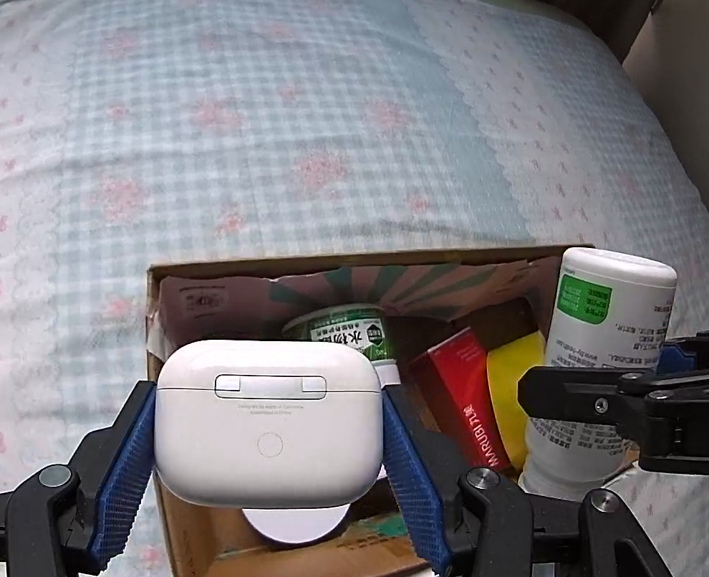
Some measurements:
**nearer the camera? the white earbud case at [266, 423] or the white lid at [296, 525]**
The white earbud case

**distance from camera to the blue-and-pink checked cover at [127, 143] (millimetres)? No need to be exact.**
About 335 mm

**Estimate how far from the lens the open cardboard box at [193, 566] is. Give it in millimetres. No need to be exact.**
About 170 mm

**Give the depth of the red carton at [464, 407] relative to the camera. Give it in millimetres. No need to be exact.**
About 293 mm

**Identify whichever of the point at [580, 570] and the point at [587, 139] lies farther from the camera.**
The point at [587, 139]

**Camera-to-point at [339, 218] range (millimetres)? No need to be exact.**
About 362 mm

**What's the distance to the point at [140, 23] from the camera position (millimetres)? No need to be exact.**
About 392 mm

